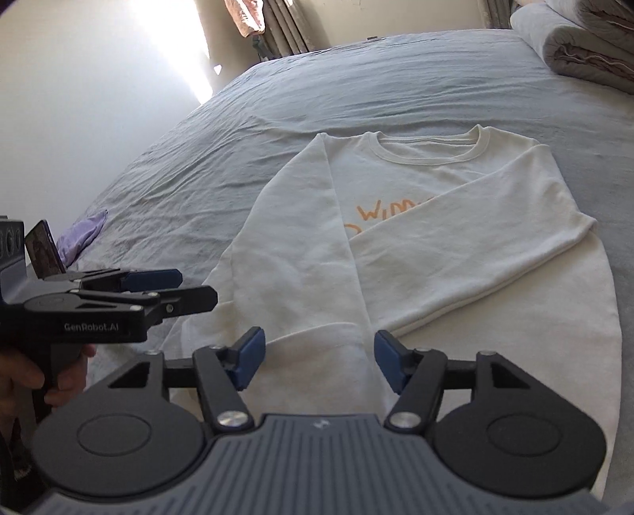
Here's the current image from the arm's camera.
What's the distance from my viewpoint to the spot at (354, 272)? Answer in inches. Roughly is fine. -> 9 inches
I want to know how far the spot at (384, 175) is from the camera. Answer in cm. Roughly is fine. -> 30 centimetres
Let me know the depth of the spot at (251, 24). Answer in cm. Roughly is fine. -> 167 centimetres
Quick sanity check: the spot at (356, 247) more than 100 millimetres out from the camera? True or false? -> true
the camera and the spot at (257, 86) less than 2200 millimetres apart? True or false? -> true
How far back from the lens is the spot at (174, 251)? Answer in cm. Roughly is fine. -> 36 centimetres
